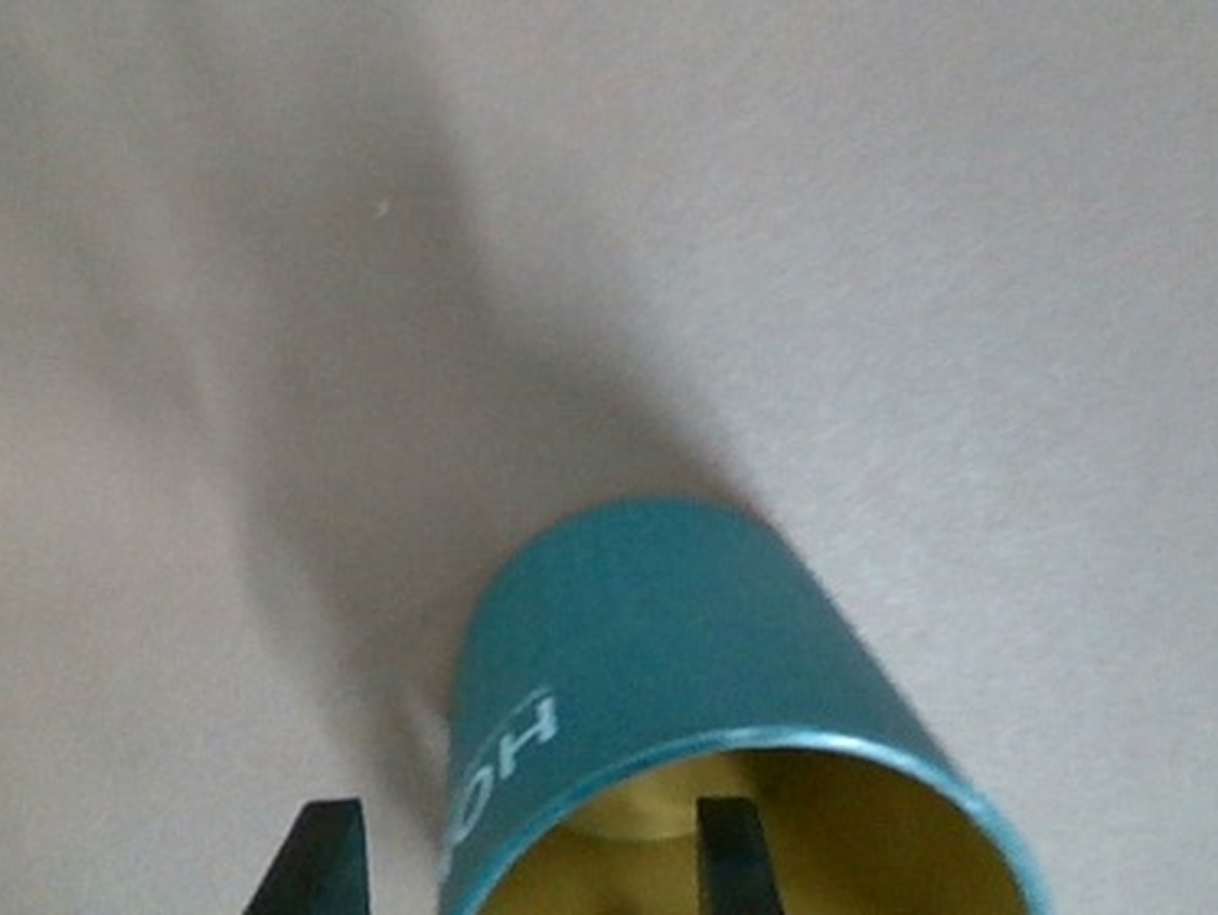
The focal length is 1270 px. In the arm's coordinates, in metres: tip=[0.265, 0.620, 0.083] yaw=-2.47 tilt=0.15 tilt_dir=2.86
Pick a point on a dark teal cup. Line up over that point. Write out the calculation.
Dark teal cup: pixel (661, 661)
Where the gripper would land: (516, 603)
Gap right in the image ≈ 0.019 m
Gap up in the image ≈ 0.021 m (as if seen from straight overhead; perspective puts the point's pixel below the landing spot)
Image right, in the arm's axes = (cos(yaw), sin(yaw)) = (cos(-2.47), sin(-2.47)) = (-0.783, -0.622)
Image up, in the arm's axes = (-sin(yaw), cos(yaw)) = (0.622, -0.783)
Move = gap right × image right + gap up × image up = 0.019 × (-0.783, -0.622) + 0.021 × (0.622, -0.783) = (-0.002, -0.028) m
Target = tip + move = (0.265, 0.620) + (-0.002, -0.028) = (0.263, 0.592) m
Length of the move = √((-0.002)² + (-0.028)²) = 0.028 m
Lined up before the move (within 0.02 m)? 0.028 ≥ 0.02, so no
